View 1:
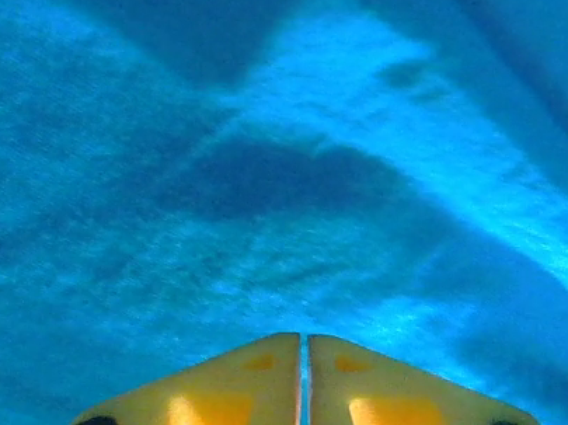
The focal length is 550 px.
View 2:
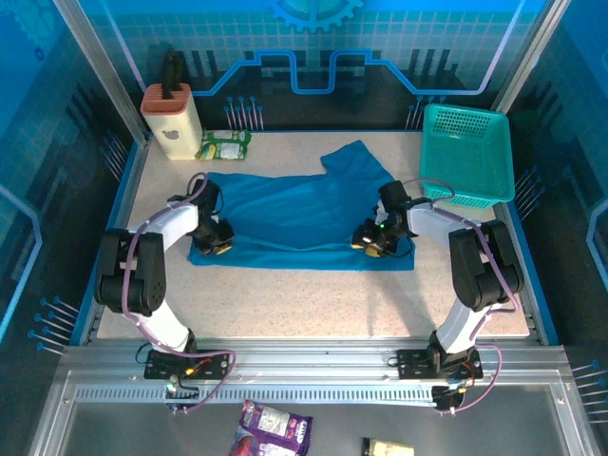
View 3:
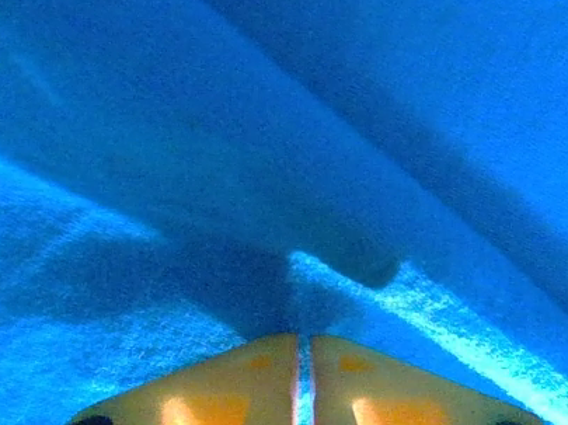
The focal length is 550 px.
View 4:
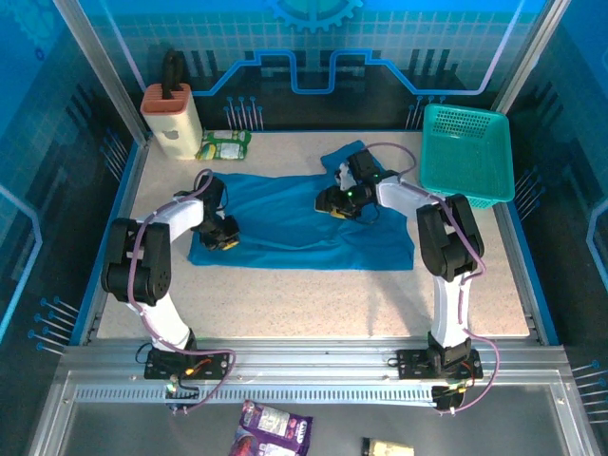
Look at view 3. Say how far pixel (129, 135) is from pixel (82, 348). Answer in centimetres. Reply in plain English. The estimated distance from pixel (82, 348) to pixel (129, 135) is 4.1 cm.
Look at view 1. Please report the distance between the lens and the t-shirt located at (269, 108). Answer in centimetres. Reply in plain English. Relative to the camera, the t-shirt located at (269, 108) sits at a depth of 8.5 cm.
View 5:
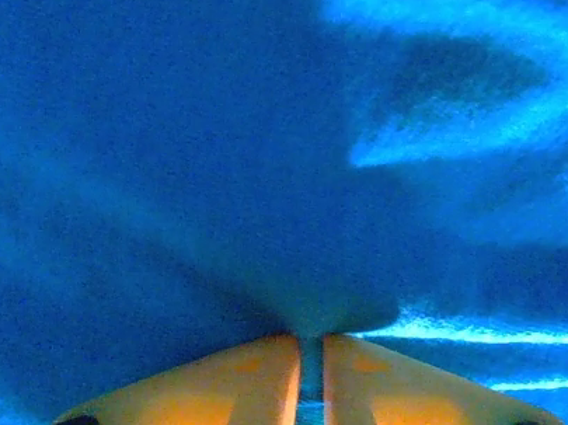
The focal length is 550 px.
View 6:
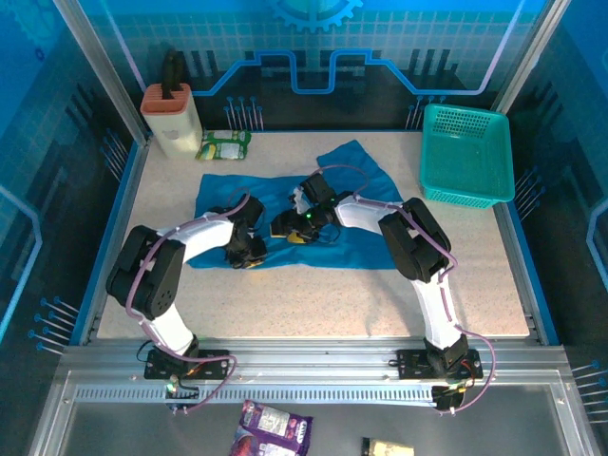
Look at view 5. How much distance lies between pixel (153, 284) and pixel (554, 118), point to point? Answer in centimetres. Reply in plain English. The vector from pixel (153, 284) to pixel (554, 118) has a length of 6.2 cm.
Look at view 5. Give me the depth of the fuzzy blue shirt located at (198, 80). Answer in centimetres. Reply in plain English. The fuzzy blue shirt located at (198, 80) lies at roughly 6.9 cm from the camera.
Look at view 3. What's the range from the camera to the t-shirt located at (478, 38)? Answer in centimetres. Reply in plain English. Measured from the camera, the t-shirt located at (478, 38) is 8.1 cm away.
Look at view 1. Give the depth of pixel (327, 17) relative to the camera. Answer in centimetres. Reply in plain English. The distance between the lens and pixel (327, 17) is 7.7 cm.
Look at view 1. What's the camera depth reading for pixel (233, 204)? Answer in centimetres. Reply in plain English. Pixel (233, 204) sits 9.2 cm from the camera.
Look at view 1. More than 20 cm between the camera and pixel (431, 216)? no
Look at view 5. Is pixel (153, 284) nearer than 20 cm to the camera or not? yes
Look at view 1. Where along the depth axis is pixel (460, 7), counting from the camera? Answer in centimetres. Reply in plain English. The photo places pixel (460, 7) at a depth of 8.7 cm.
